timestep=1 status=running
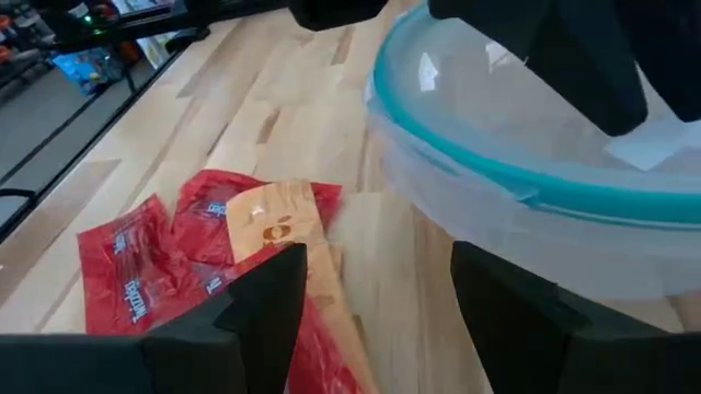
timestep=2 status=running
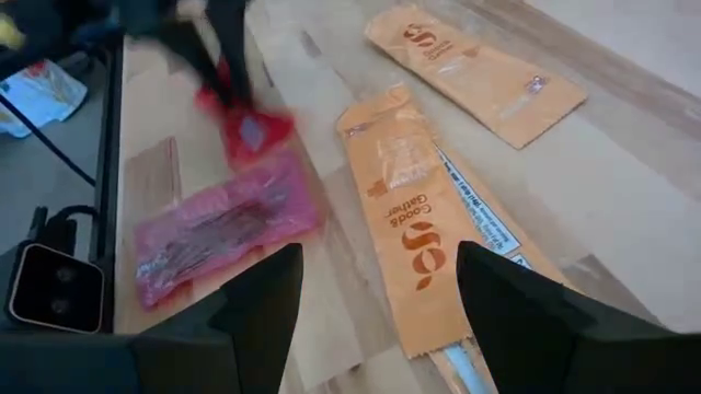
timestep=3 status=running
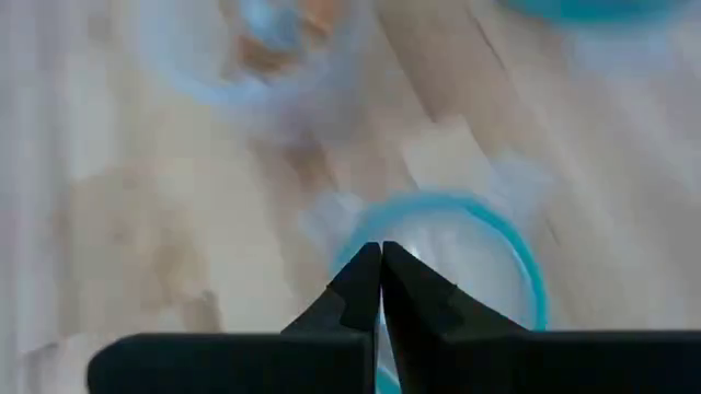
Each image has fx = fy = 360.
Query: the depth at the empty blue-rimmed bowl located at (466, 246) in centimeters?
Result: 19.8 centimetres
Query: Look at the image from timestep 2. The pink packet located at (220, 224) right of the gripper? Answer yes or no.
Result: no
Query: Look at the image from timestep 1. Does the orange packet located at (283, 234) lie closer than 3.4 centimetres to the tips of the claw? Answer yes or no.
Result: no
